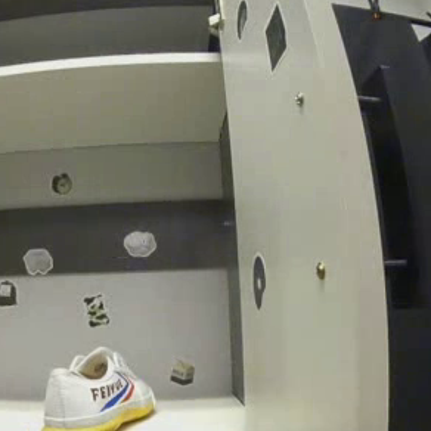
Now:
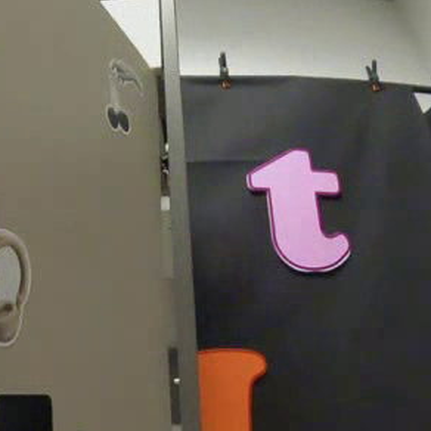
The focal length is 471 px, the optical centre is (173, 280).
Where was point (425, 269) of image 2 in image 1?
[420, 166]
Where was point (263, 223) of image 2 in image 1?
hidden
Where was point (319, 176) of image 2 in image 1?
hidden
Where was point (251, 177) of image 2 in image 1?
hidden
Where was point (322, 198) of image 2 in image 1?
hidden
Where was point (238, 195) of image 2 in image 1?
hidden
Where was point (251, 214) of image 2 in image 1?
hidden
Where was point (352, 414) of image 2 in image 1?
hidden
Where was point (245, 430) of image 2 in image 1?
hidden
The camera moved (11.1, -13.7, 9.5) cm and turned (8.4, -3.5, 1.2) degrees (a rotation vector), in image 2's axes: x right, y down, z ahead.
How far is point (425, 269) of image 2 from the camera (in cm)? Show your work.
In image 1: (420, 166)
Lens distortion: too large to triangulate
Estimated depth ~ 80.0 cm
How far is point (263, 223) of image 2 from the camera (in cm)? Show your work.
In image 1: hidden, so can't triangulate
Estimated depth ~ 87.3 cm
